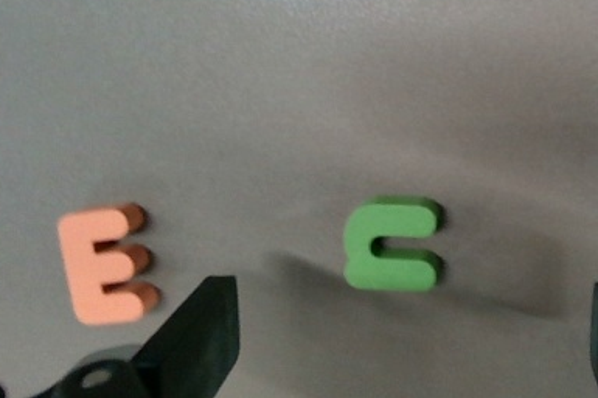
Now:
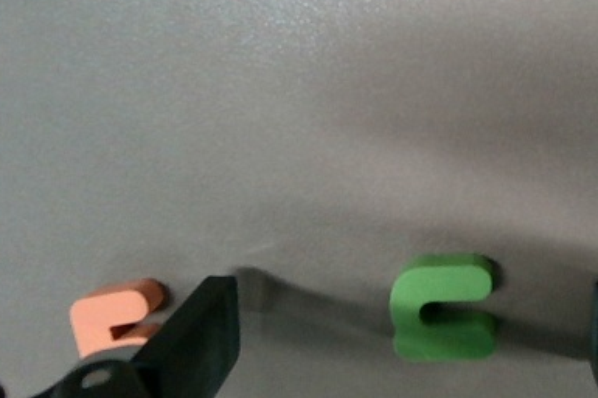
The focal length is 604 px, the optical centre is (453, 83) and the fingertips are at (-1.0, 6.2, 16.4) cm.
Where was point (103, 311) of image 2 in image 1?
[88, 228]
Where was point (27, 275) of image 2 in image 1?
[20, 193]
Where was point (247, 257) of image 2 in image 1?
[220, 187]
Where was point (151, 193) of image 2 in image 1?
[138, 125]
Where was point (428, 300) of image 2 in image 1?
[378, 235]
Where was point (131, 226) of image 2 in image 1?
[118, 153]
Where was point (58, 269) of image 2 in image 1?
[49, 189]
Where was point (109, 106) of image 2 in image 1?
[105, 43]
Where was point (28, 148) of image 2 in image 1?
[29, 76]
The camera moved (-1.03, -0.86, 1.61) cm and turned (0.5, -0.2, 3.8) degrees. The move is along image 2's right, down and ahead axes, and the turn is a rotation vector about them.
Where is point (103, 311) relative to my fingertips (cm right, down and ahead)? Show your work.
Same point in image 1: (88, 228)
Lens distortion: small
Corrected for the turn = (88, 228) rotated by (-0.5, 0.2, -3.8) degrees = (101, 257)
Disparity in y = 257 - 311 = -54 px
Pixels from centre = 257 - 83 = 174 px
Depth = (focal length * move down - pixels from centre * move ahead) / disparity = (604 * (-0.86) - 174 * 1.61) / (-54) = (-519.44 - 280.14) / (-54) = -799.58 / (-54) = 14.8 cm
Right of the camera: about -8.7 cm
Down from the camera: about 5.7 cm
From the fingertips = (right, down, depth) - fingertips = (-8.7, 5.7, 14.8) - (-1.0, 6.2, 16.4) = (-7.7, -0.5, -1.6) cm
Between the fingers? no
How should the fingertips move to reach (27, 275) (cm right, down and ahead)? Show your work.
Same point in image 1: (20, 193)
Lens distortion: small
Corrected for the turn = (20, 193) rotated by (-0.5, 0.2, -3.8) degrees = (31, 227)
Disparity in y = 227 - 275 = -48 px
Pixels from centre = 227 - 83 = 144 px
Depth = (focal length * move down - pixels from centre * move ahead) / disparity = (604 * (-0.86) - 144 * 1.61) / (-48) = (-519.44 - 231.84) / (-48) = -751.28 / (-48) = 15.7 cm
Right of the camera: about -11.3 cm
Down from the camera: about 5.0 cm
From the fingertips = (right, down, depth) - fingertips = (-11.3, 5.0, 15.7) - (-1.0, 6.2, 16.4) = (-10.3, -1.2, -0.7) cm
Between the fingers? no
